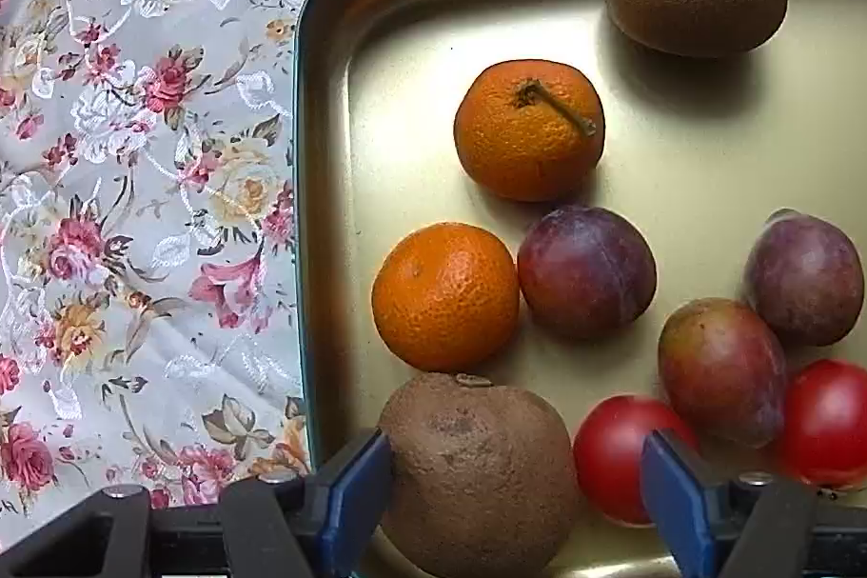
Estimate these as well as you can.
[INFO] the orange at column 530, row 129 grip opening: 4.2 cm
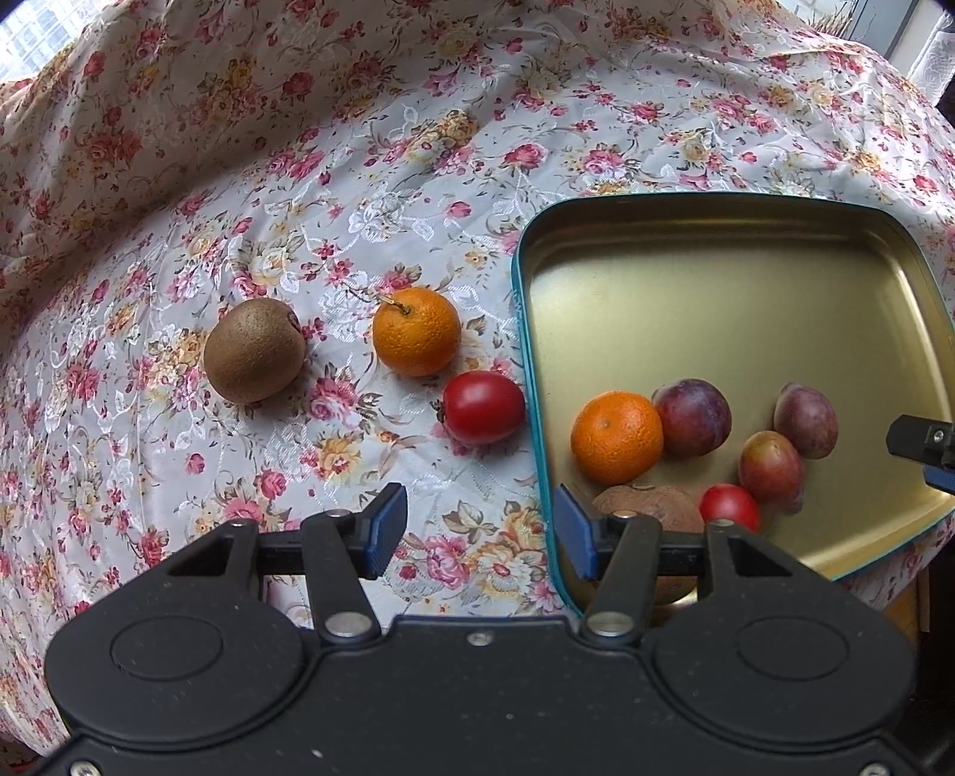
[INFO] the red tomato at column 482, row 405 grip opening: 3.6 cm
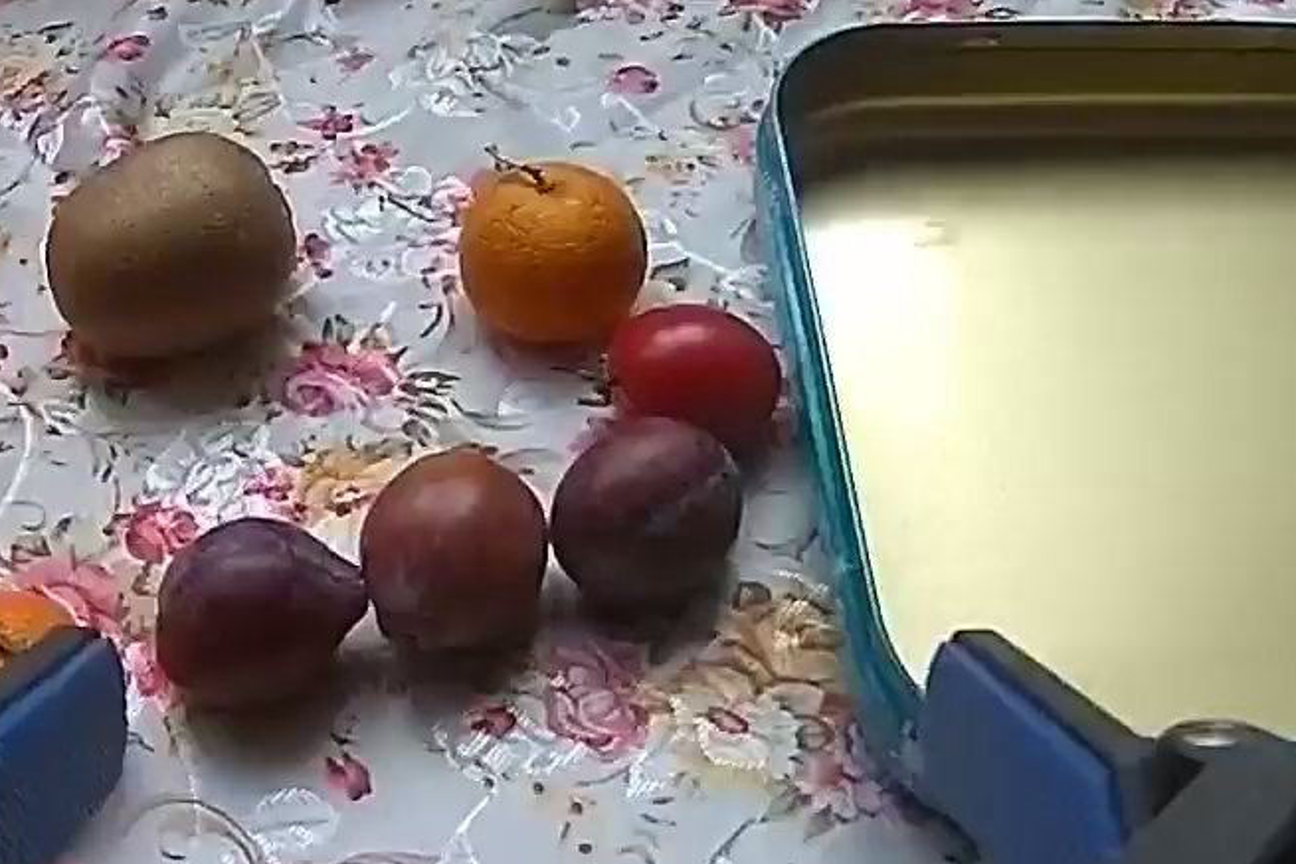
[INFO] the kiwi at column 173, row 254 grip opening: 5.7 cm
